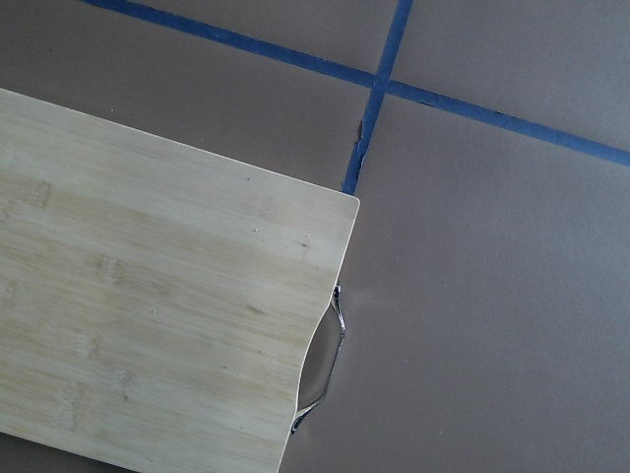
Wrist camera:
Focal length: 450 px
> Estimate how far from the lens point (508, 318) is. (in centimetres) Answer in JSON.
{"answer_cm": 34.6}
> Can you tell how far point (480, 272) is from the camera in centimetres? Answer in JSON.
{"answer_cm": 34.4}
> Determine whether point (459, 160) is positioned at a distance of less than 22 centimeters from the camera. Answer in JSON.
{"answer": false}
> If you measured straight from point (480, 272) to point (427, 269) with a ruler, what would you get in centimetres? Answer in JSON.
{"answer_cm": 4.0}
